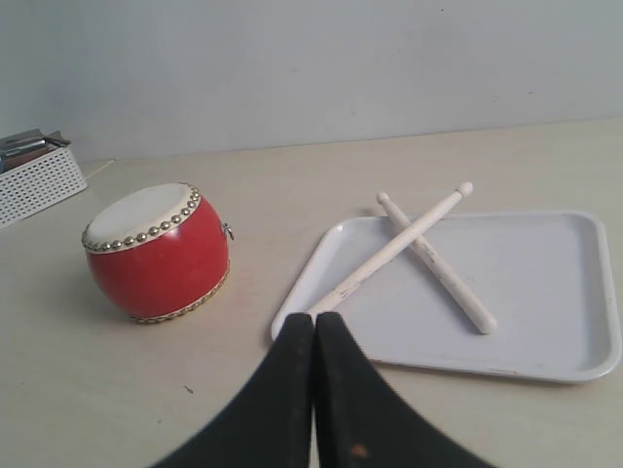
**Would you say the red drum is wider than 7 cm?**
yes

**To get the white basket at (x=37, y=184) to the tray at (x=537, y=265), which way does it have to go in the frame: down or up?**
down

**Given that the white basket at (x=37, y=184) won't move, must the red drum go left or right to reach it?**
left

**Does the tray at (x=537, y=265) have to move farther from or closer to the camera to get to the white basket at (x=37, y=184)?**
farther

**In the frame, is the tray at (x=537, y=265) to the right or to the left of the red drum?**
right

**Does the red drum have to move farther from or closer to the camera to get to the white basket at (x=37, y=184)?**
farther

